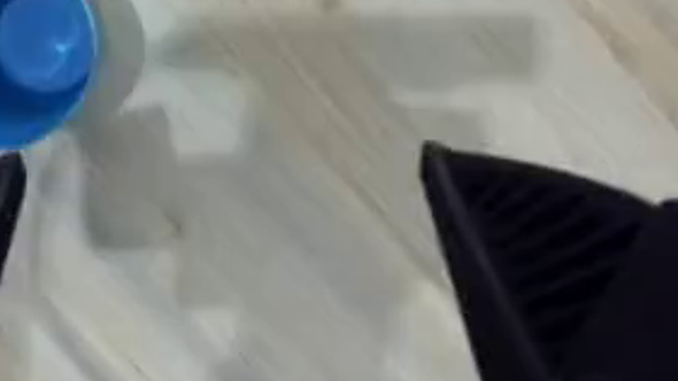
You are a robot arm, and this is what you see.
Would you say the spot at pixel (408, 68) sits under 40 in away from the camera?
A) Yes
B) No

A)

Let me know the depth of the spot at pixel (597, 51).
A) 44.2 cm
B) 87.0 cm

A)

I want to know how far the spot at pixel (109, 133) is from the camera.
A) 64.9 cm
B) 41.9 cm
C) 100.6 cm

B)

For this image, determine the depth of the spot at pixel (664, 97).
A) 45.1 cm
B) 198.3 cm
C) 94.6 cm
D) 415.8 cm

A)

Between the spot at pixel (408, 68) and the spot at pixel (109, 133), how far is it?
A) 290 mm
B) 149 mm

B)

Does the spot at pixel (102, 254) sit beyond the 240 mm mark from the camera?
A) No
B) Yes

B)

